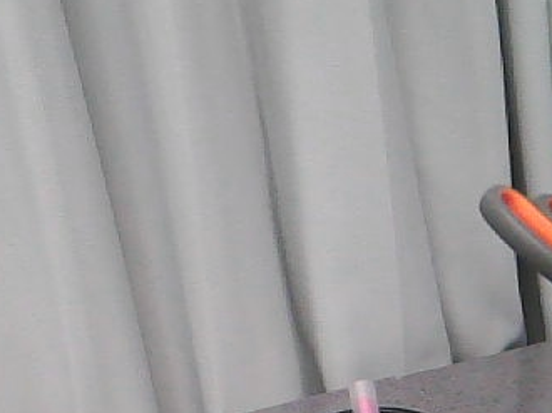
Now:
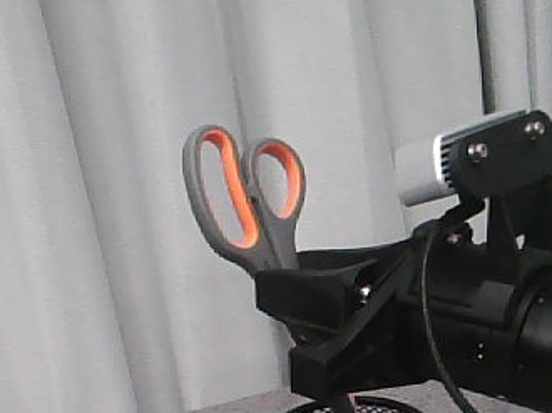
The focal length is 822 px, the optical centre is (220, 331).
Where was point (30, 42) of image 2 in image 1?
[56, 56]
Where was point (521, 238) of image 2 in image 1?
moved
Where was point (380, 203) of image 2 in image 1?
[402, 212]
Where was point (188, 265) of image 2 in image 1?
[210, 275]
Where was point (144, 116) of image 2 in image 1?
[168, 128]
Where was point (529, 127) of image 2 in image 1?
moved
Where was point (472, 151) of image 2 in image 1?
moved
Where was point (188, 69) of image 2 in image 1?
[211, 81]
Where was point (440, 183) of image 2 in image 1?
moved
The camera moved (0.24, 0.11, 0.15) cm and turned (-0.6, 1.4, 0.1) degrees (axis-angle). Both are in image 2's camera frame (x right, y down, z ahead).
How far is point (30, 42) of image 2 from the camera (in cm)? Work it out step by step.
Match in image 1: (56, 56)
Lens distortion: small
Without the rotation = (56, 56) rotated by (0.6, -1.4, -0.1) degrees = (34, 45)
Shift in x = 34 − 30 = 4 px, too small to triangulate
Depth by eye ≈ 58.3 cm
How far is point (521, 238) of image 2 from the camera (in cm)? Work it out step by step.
Match in image 1: it moved, so can't triangulate
Depth by eye ≈ 33.8 cm
